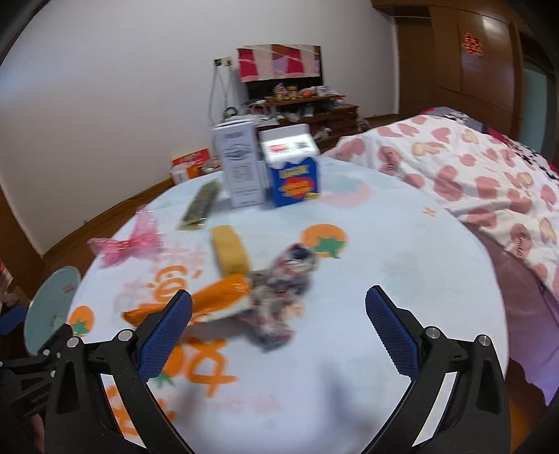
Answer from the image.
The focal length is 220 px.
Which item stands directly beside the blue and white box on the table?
A taller, pale grey and white box stands right next to it.
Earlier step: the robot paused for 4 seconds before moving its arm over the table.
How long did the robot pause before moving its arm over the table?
4 seconds
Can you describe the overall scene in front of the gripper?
Two black gripper fingers reach toward a table with a white cover printed with orange and green designs. Crumpled cloth-like items, a yellow item, a dark slim object and some boxes are spread over it. Behind it are a patterned cloth-covered seat, a pale wall and dark wooden furniture.
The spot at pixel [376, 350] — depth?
0.15 meters
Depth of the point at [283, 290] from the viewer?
0.19 meters
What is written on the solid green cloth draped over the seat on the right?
The cloth on the right isn't solid green; it is white with a pinkish-red pattern, and no writing can be made out on it.
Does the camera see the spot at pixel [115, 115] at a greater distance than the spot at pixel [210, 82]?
Nope
